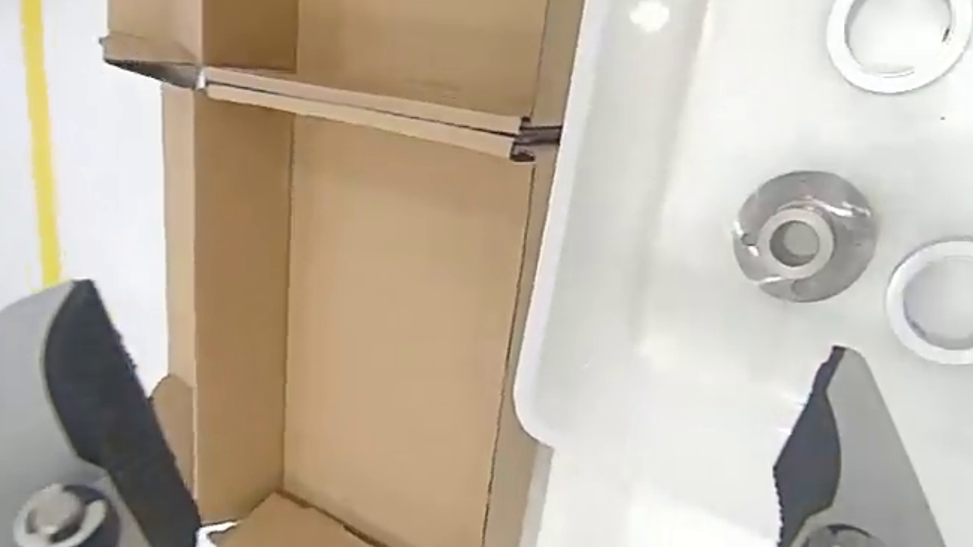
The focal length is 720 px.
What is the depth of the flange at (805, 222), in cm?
29.9
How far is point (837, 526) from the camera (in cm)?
8.4
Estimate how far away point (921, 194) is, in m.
0.280
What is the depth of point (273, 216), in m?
0.472
